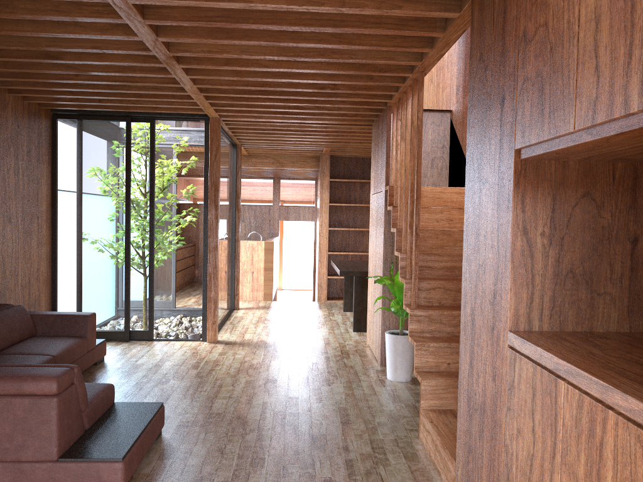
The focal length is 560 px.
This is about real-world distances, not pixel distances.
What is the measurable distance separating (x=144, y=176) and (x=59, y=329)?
6.02 feet

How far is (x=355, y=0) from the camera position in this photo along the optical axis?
2631 millimetres

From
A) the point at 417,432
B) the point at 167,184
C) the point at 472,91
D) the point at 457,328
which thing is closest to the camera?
the point at 472,91

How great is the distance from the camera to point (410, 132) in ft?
13.0

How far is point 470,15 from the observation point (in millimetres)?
2682

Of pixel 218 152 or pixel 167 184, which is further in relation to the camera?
pixel 167 184

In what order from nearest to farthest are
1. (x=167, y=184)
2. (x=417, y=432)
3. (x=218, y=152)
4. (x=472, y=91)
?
(x=472, y=91)
(x=417, y=432)
(x=218, y=152)
(x=167, y=184)

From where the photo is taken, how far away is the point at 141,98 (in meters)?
4.77

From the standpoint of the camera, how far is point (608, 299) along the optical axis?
200 cm

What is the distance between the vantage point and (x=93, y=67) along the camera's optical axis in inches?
155

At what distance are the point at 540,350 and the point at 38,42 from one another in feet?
10.8

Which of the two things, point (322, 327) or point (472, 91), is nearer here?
point (472, 91)

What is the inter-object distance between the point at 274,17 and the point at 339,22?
1.11 feet

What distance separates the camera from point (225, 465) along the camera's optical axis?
2899 millimetres

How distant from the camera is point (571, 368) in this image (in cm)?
152

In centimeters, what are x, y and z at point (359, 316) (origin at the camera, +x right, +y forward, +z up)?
(33, 642, -84)

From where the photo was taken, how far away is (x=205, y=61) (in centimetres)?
369

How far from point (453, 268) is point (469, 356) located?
176cm

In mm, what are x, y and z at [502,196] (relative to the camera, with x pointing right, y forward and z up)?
(636, 2059, 178)

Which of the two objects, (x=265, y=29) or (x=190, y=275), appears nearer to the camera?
(x=265, y=29)

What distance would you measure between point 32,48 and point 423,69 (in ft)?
7.97

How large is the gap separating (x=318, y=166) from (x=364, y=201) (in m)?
0.95

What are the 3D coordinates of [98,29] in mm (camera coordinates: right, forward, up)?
(-1297, 3108, 1201)
